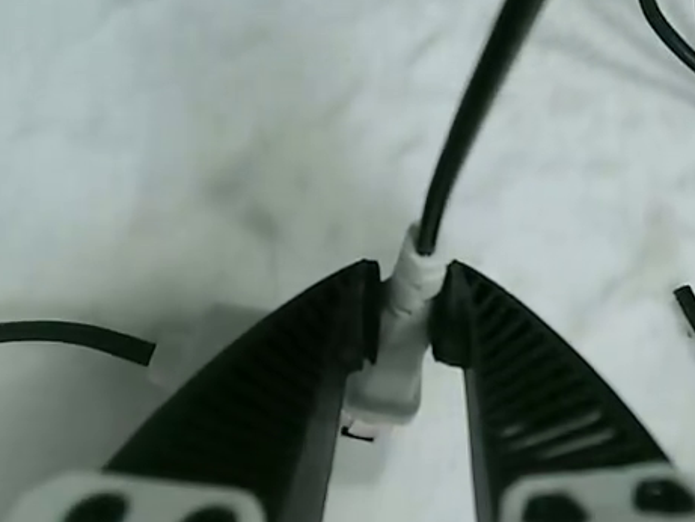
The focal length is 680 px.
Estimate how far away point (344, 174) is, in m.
0.18
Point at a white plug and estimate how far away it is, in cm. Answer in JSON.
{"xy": [383, 394], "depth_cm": 13.0}
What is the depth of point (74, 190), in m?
0.17
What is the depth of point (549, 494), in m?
0.08
